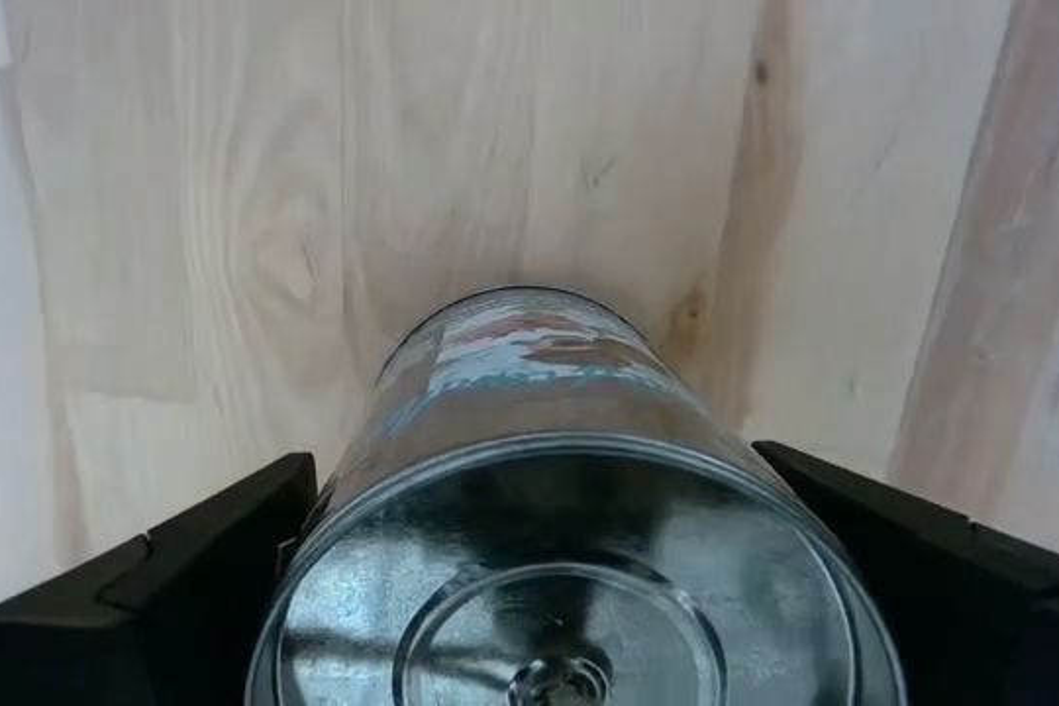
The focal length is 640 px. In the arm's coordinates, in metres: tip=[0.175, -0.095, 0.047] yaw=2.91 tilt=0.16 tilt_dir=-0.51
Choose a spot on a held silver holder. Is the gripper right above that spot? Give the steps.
Held silver holder: pixel (569, 591)
Going straight down, the gripper lands at: (524, 470)
Gap right in the picture ~ 0.008 m
Gap up in the picture ~ 0.007 m, after correcting for the viewing angle (in raw pixels, the point is below the landing spot)
Picture right, in the arm's axes = (cos(yaw), sin(yaw)) = (cos(2.91), sin(2.91)) = (-0.973, 0.230)
Picture up, in the arm's axes = (-sin(yaw), cos(yaw)) = (-0.230, -0.973)
Move = gap right * picture right + gap up * picture up = 0.008 * (-0.973, 0.230) + 0.007 * (-0.230, -0.973) = (-0.009, -0.005) m
Goal = tip + move = (0.175, -0.095) + (-0.009, -0.005) = (0.166, -0.100) m
Distance to move = sqrt((-0.009)**2 + (-0.005)**2) = 0.010 m
Lined up (within 0.02 m)? 0.010 < 0.02, so yes
